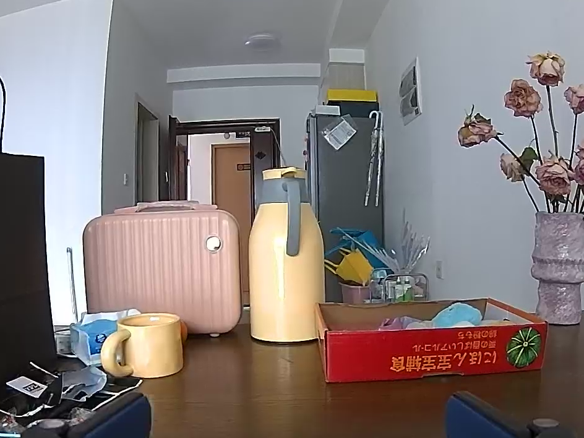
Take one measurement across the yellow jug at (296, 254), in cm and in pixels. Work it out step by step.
Physical size ~ 13.4 cm
Opposite edges: (249, 256), (323, 254)
Size in the image = sqrt((323 - 249)**2 + (256 - 254)**2) = 74 px
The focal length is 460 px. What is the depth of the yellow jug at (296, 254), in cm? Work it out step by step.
Distance = focal length * physical size / size in the image = 460 * 13.4 / 74 = 83.3 cm
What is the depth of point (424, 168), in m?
2.475
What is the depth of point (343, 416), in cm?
49.8
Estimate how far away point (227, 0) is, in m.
3.077
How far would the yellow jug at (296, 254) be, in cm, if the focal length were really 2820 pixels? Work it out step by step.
Distance = focal length * physical size / size in the image = 2820 * 13.4 / 74 = 510.6 cm
